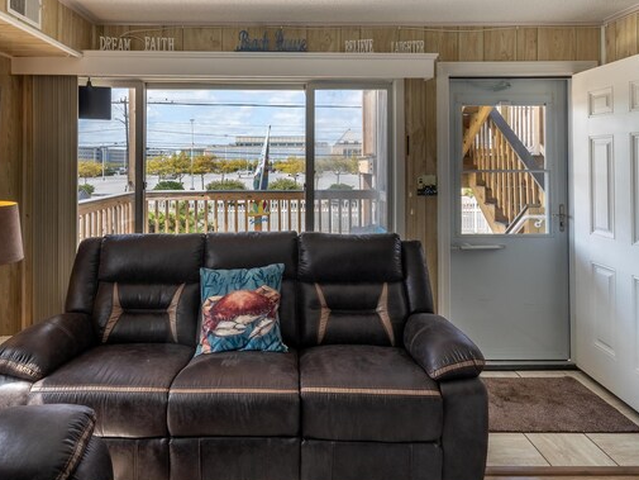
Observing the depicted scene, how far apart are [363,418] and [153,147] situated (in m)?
2.37

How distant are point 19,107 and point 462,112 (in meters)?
3.00

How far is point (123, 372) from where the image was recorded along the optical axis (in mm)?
2164

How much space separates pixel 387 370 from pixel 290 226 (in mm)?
1666

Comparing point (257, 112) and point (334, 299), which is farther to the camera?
point (257, 112)

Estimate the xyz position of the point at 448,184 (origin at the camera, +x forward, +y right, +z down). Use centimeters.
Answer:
(361, 89, -39)

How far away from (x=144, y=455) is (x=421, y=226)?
2.32 m

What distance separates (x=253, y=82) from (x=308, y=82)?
0.38 metres

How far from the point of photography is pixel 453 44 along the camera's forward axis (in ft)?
11.8

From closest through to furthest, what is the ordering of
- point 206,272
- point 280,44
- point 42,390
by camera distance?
1. point 42,390
2. point 206,272
3. point 280,44

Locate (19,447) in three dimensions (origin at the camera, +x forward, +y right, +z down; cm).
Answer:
(138, -84, 58)

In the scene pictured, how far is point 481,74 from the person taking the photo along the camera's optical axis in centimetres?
362

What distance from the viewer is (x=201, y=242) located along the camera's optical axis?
2831 mm

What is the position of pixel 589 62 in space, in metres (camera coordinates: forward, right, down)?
(3.65, 1.85, -1.22)

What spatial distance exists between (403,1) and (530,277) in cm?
209

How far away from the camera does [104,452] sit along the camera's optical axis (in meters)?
1.64

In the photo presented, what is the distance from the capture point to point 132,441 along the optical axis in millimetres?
2072

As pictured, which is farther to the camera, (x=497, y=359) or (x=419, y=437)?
(x=497, y=359)

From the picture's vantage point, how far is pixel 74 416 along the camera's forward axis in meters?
1.56

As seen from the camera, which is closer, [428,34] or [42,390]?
[42,390]

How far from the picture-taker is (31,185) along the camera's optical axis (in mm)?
3259

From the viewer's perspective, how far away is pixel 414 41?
3560 millimetres

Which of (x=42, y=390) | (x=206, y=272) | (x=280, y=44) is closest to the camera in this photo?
(x=42, y=390)
